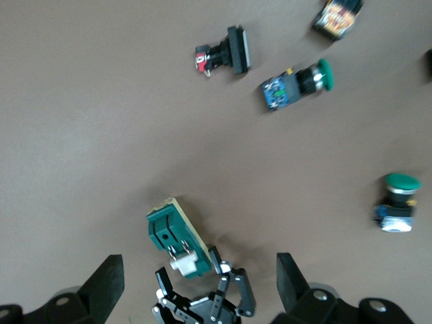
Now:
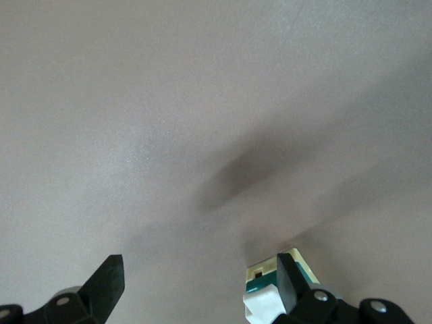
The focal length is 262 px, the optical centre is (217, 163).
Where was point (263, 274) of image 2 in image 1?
[156, 210]
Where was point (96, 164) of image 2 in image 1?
[64, 146]
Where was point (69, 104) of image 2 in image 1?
[50, 112]
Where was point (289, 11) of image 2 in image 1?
[169, 82]
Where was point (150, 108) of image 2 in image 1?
[99, 119]
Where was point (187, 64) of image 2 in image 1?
[120, 99]
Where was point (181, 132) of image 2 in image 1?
[115, 133]
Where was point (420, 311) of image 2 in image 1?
[233, 230]
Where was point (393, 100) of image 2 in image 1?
[215, 127]
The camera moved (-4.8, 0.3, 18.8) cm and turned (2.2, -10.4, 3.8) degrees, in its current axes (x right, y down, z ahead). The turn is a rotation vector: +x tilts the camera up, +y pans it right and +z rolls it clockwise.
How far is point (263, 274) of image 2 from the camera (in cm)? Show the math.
Same point in image 1: (156, 210)
Lens distortion: small
Corrected for the turn = (156, 210) rotated by (-2.2, 10.4, -3.8) degrees = (208, 222)
Disparity in x = 208 - 263 = -55 px
Pixels from centre = 208 - 217 = -9 px
Depth = (focal length * move right - pixels from centre * move ahead) / disparity = (262 * (-4.8) - (-9) * 18.8) / (-55) = (-1257.6 - (-169.2)) / (-55) = -1088.4 / (-55) = 19.8 cm
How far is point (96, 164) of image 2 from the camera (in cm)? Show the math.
Same point in image 1: (64, 146)
Lens distortion: small
Corrected for the turn = (64, 146) rotated by (-2.2, 10.4, -3.8) degrees = (122, 165)
Disparity in x = 122 - 96 = 26 px
Pixels from centre = 122 - 217 = -95 px
Depth = (focal length * move right - pixels from centre * move ahead) / disparity = (262 * (-4.8) - (-95) * 18.8) / 26 = (-1257.6 - (-1786)) / 26 = 528.4 / 26 = 20.3 cm
